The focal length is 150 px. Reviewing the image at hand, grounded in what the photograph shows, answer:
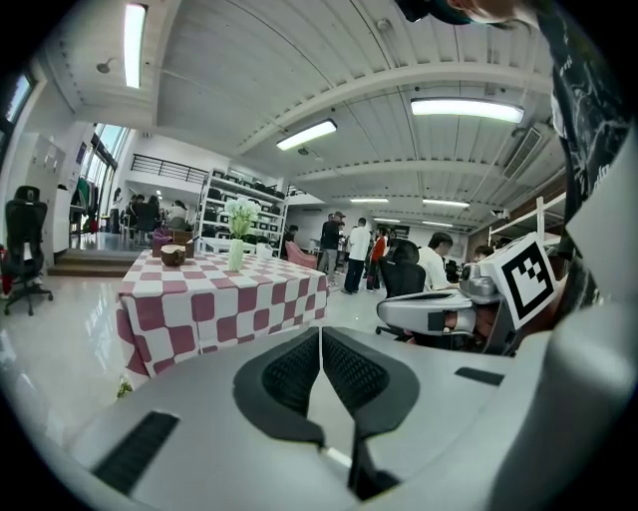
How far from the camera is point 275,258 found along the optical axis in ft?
3.32

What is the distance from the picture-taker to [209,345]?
1.161 ft

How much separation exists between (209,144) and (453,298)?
13.312 feet

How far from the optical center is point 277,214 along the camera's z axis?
12.529 ft

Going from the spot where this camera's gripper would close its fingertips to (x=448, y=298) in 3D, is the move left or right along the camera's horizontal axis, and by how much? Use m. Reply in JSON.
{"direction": "right", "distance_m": 0.132}

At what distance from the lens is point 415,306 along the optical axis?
0.433 feet

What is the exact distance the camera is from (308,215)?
19.573 feet

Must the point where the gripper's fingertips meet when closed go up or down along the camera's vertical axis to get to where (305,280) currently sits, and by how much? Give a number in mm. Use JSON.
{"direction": "down", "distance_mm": 61}

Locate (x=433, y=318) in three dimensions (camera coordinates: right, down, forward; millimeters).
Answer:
(110, 61, 117)

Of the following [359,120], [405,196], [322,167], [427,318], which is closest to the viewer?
[427,318]

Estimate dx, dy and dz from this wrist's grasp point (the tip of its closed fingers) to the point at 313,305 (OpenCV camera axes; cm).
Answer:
(-3.2, 20.4, 62.9)

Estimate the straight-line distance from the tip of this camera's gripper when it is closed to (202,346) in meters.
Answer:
0.47

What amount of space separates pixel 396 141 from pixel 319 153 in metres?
1.61

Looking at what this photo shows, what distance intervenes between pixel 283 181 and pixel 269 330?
4.34m

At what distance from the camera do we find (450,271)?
14.186ft

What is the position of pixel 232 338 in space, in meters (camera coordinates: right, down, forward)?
(-0.278, 0.273, 0.416)

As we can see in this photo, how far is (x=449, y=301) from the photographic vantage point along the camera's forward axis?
116 millimetres

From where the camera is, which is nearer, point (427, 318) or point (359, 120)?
point (427, 318)

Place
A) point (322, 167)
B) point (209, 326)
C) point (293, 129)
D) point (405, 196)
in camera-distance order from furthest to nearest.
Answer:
point (405, 196)
point (322, 167)
point (293, 129)
point (209, 326)

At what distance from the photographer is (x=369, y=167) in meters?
2.97

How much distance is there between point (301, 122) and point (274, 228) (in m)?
2.50

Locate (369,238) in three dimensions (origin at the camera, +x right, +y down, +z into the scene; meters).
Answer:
(1.012, -0.338, 2.891)

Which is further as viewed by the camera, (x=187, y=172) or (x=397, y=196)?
(x=187, y=172)

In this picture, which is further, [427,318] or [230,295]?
[230,295]

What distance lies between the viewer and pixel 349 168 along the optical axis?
128.21 inches

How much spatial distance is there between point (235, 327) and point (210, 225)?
292.8 centimetres

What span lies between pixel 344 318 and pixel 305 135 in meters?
2.70
